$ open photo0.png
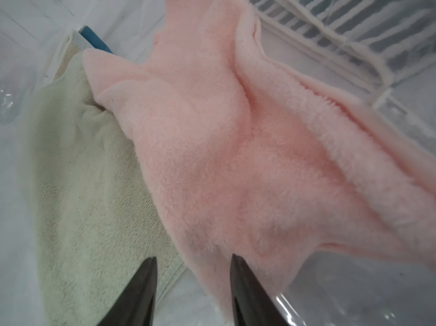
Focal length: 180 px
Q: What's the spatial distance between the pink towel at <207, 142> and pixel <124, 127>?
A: About 7.3 cm.
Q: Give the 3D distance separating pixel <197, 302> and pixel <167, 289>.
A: About 2.9 cm.
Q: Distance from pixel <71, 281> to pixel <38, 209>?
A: About 10.0 cm.
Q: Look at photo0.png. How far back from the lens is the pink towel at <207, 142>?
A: About 14.0 cm.
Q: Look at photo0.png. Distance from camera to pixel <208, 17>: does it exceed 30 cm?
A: Nope.
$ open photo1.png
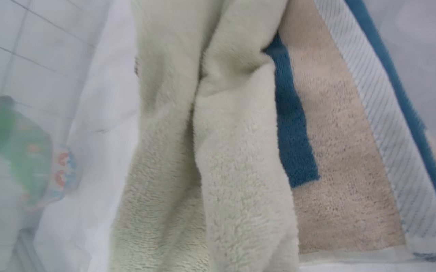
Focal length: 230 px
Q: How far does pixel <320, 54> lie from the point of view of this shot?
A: About 18.8 cm.
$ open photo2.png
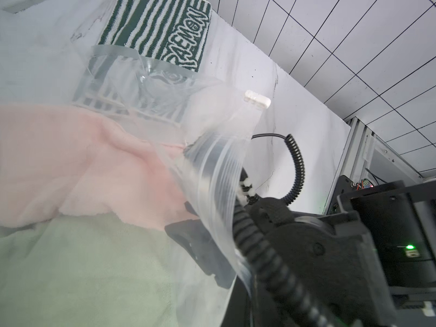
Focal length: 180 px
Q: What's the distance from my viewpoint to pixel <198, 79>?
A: About 41.2 cm.
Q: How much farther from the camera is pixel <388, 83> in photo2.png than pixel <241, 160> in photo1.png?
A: 27.1 cm.
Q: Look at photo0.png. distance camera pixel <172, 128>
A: About 13.6 cm.
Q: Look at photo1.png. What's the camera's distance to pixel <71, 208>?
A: About 41.8 cm.
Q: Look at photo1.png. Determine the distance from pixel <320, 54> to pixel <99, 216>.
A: About 35.7 cm.
